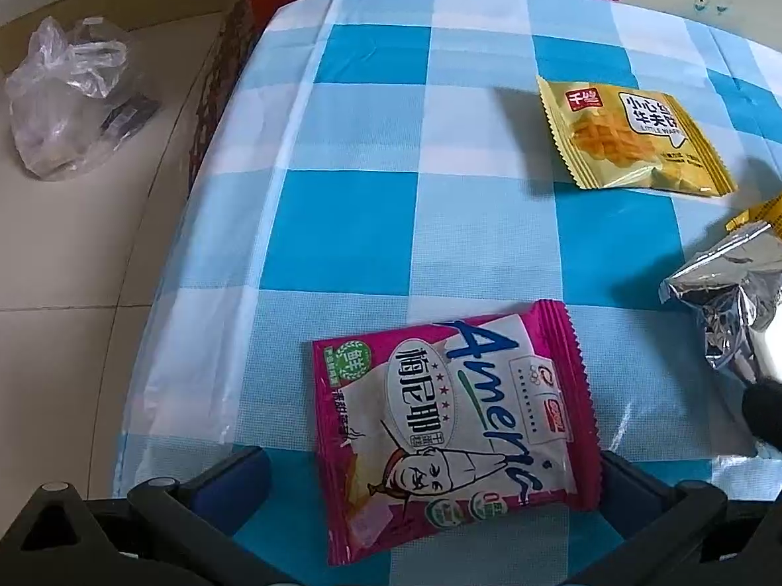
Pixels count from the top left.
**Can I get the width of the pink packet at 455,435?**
Around 8.4 cm across.

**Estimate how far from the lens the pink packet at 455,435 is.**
Roughly 13.8 cm.

